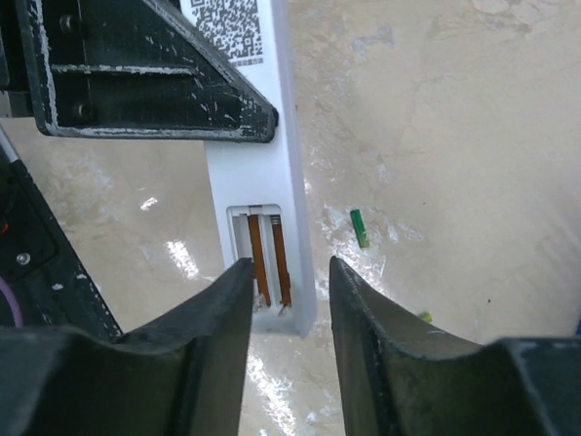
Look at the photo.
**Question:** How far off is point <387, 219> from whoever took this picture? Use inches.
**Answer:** About 17.0 inches.

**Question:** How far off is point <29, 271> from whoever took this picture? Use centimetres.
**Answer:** About 43.5 centimetres.

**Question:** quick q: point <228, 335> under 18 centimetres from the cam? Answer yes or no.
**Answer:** Yes.

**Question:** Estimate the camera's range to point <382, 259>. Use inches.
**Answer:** About 16.7 inches.

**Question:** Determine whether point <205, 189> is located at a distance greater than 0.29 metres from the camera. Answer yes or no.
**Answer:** Yes.

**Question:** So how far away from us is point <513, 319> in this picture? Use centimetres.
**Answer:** About 40.6 centimetres.

